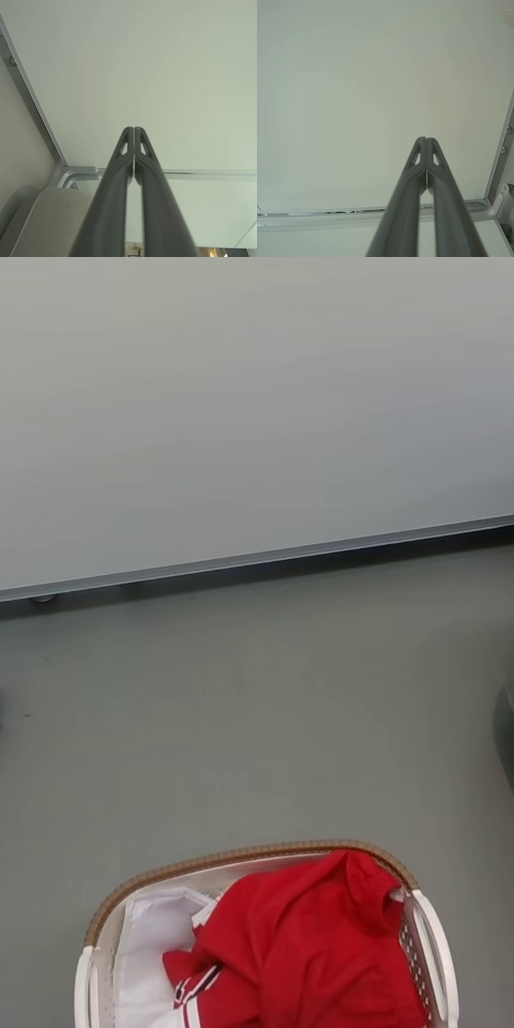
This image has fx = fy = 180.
Let me know the depth of the surface at (280,134). A rough figure will do.
approx. 753 mm
Distance of the surface at (361,106) from the lens? A rough figure will do.
approx. 683 mm
How far into the scene is the surface at (386,50), counting from the camera? A rough figure will do.
approx. 591 mm
From the camera, how far is the surface at (460,49)? A rough figure will do.
approx. 558 mm
How far from the camera would you say the surface at (343,185) is? A rough figure will do.
approx. 867 mm
which of the surface at (410,128) and the surface at (319,182) does the camera see from farther away
the surface at (319,182)
